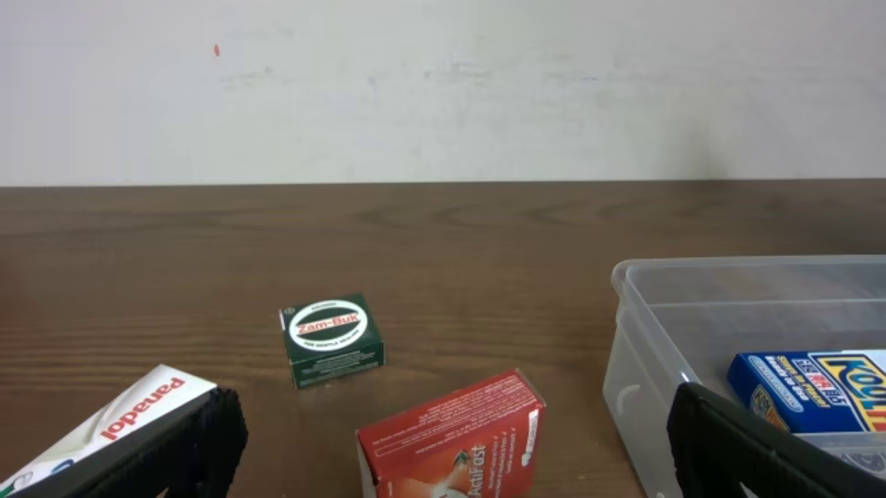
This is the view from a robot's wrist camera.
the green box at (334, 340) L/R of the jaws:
left
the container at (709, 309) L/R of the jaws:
right
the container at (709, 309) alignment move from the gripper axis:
right: 16.9 centimeters, then down: 8.8 centimeters
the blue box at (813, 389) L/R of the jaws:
right
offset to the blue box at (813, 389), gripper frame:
right: 22.6 centimeters, then down: 12.6 centimeters, then forward: 13.8 centimeters
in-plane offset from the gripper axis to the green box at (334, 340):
left: 7.8 centimeters, then down: 12.3 centimeters
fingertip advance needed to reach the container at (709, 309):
17.0 centimeters
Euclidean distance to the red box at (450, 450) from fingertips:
11.3 centimeters
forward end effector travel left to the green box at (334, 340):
18.3 centimeters
